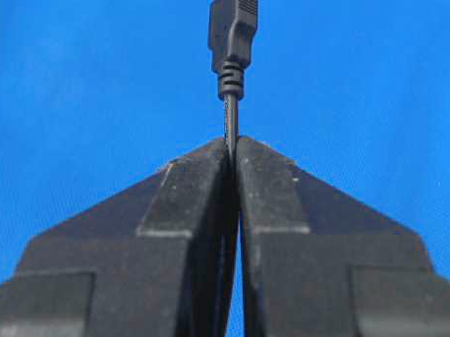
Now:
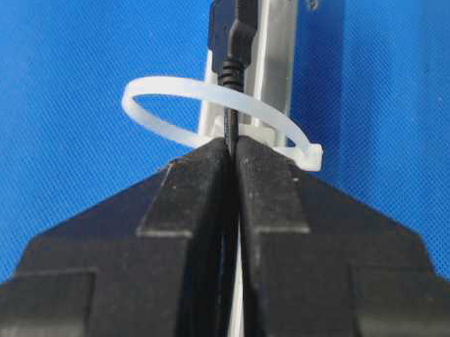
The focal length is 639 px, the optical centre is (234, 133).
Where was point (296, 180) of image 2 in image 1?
on the gripper
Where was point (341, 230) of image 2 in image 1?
on the gripper
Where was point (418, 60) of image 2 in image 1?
out of view
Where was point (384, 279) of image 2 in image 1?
on the gripper
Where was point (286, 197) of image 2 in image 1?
on the gripper
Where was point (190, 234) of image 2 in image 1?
on the gripper
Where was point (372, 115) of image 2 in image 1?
out of view
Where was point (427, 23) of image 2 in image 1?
out of view
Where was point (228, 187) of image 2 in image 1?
on the gripper
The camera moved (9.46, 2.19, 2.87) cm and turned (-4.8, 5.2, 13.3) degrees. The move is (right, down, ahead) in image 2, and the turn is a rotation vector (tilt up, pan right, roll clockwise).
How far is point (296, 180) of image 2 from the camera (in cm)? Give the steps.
Same point in image 1: it moves with the camera, so can't triangulate
Estimated depth ≈ 11.5 cm
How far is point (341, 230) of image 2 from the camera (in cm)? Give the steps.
Same point in image 1: it moves with the camera, so can't triangulate
Estimated depth ≈ 9.2 cm
